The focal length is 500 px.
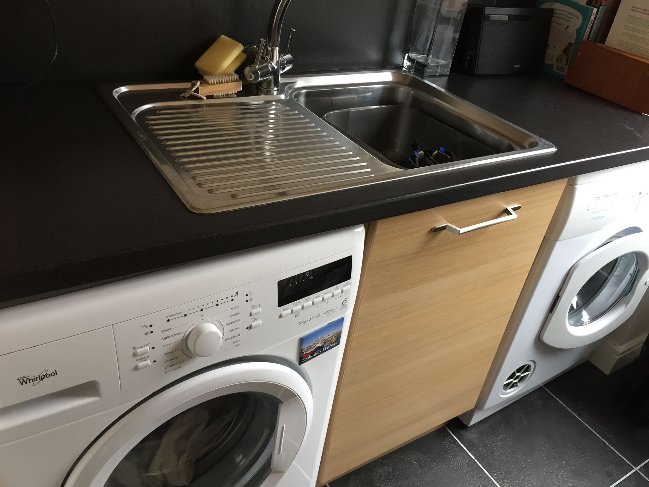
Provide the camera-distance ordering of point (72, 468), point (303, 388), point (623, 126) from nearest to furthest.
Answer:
point (72, 468) < point (303, 388) < point (623, 126)

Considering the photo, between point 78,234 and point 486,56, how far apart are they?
125 cm

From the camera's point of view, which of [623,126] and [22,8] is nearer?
[22,8]

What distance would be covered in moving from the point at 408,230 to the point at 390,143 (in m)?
0.56

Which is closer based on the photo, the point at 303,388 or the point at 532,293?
the point at 303,388

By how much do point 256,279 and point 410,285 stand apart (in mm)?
397

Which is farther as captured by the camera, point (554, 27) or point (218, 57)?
point (554, 27)

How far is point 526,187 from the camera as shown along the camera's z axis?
1036 millimetres

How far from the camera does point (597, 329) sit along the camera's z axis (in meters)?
1.53

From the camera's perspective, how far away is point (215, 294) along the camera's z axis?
69cm

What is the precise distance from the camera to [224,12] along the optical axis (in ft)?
3.70

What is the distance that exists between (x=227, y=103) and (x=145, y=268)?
1.92ft

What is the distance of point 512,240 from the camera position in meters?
1.12

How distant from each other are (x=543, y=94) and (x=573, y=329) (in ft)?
2.24

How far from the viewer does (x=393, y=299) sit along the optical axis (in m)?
1.01

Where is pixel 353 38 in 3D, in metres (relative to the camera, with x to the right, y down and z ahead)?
(0.08, -0.54, 1.33)

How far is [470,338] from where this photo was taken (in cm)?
126

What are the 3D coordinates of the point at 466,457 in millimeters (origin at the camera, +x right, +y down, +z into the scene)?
(426, 643, 1512)

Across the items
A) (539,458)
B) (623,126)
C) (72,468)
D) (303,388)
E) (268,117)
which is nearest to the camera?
(72,468)

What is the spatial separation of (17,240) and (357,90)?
940mm

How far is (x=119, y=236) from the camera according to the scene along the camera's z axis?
628mm

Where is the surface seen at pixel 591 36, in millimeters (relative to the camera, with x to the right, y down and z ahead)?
(797, -618, 1503)

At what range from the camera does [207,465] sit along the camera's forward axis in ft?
3.18
